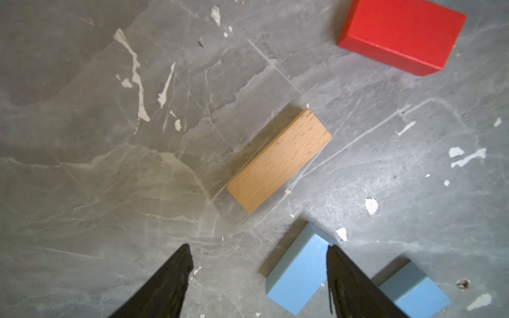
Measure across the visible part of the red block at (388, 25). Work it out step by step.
Actual span: about 6.2 cm
Endpoints: (349, 11), (452, 48)
Apparent span = sqrt((452 - 349)^2 + (48 - 11)^2) = 109 px
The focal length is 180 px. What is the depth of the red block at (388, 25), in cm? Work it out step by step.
Depth = focal length * actual span / apparent span = 180 * 6.2 / 109 = 10.2 cm
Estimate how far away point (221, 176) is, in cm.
13.7
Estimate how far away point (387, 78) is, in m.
0.120
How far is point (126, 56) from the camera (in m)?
0.126
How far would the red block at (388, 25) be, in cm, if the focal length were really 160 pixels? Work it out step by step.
Depth = focal length * actual span / apparent span = 160 * 6.2 / 109 = 9.1 cm
